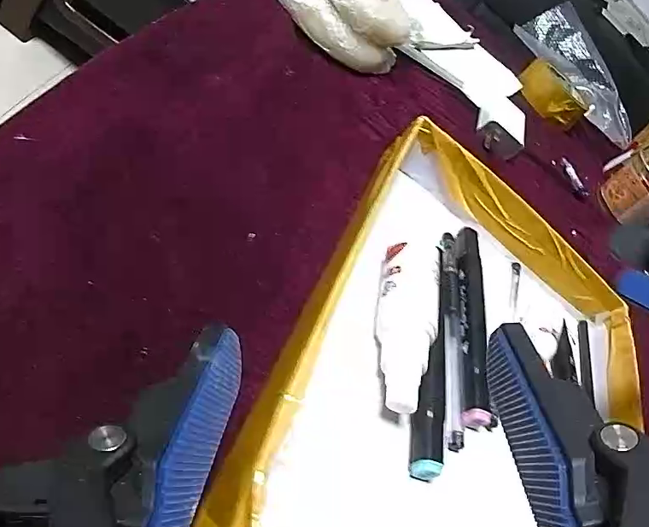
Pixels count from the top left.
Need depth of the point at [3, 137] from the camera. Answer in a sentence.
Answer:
It's about 189 mm away.
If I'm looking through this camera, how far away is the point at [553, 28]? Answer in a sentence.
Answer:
Its depth is about 1354 mm.
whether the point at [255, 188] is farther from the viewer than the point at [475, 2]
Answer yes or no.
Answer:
No
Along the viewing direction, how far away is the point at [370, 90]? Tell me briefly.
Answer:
400 mm, roughly.
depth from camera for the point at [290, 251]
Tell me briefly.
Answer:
256 mm, roughly.
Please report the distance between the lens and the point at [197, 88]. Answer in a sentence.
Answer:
It's 278 mm away.
